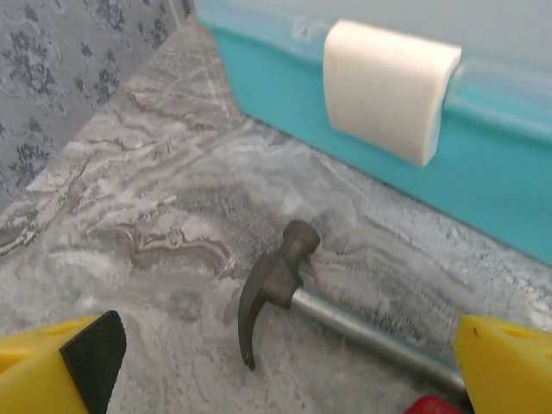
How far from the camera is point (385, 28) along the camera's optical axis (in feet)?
0.384

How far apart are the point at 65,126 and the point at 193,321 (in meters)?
0.260

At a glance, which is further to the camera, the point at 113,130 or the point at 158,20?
the point at 158,20

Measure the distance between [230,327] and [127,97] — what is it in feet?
0.726

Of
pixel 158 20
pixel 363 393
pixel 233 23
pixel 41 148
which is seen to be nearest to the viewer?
pixel 363 393

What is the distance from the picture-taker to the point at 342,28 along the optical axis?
12.6 cm

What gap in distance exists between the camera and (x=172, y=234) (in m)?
0.185

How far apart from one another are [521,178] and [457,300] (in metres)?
0.056

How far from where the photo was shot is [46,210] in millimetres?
208

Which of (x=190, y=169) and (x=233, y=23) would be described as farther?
(x=190, y=169)

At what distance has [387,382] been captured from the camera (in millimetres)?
127

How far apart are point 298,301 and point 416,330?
1.94 inches

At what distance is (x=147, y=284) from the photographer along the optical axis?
0.167 metres

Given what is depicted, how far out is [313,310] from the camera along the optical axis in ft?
0.455

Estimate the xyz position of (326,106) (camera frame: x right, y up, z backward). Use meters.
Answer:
(0.023, 0.050, -0.168)

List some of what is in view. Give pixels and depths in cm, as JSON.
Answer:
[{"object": "white latch", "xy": [388, 86], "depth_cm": 12.7}, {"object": "small toy hammer", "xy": [276, 285], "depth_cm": 14.1}]

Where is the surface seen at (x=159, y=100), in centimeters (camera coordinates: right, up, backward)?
(-9.7, 8.6, -27.1)

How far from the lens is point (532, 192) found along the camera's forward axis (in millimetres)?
123
